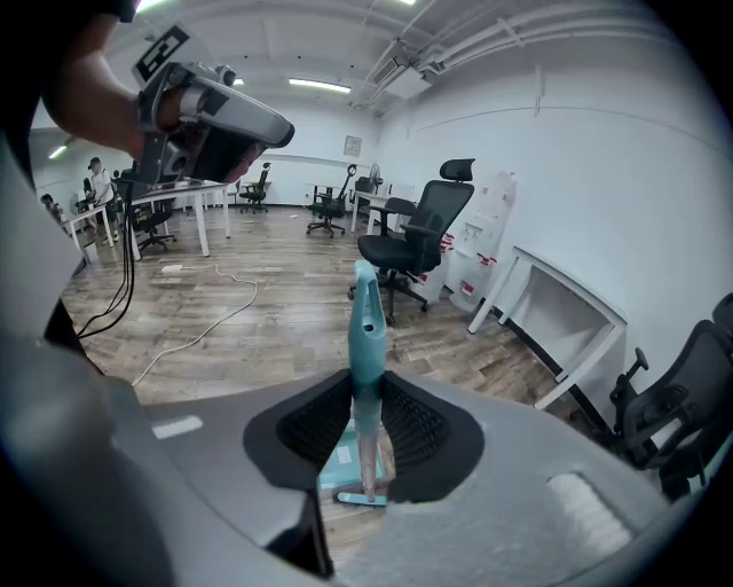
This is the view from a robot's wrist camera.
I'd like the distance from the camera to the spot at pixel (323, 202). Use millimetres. 2434 mm
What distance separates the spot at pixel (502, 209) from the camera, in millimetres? 1312 mm
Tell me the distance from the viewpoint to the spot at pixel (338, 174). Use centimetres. 434.8 cm
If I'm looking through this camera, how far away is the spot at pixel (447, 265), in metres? 1.404 m
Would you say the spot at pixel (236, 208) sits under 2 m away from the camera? No
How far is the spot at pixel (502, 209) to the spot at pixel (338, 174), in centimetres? 446.3 cm
